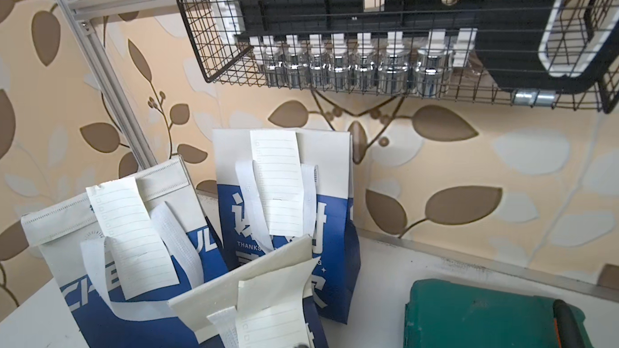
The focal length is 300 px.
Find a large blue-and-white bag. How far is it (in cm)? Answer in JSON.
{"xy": [144, 346], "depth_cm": 40.3}
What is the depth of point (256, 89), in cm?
55.1
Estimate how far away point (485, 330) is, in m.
0.356
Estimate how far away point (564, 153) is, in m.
0.377
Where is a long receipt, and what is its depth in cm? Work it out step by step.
Position in the image: (140, 255)
Opposite edges: (112, 181), (152, 289)
Size in the image = √((152 - 112)² + (289 - 181)²) = 115 px
True size ≈ 14.0 cm
Depth = focal length × true size / size in the image = 300 × 14.0 / 115 = 36.5 cm
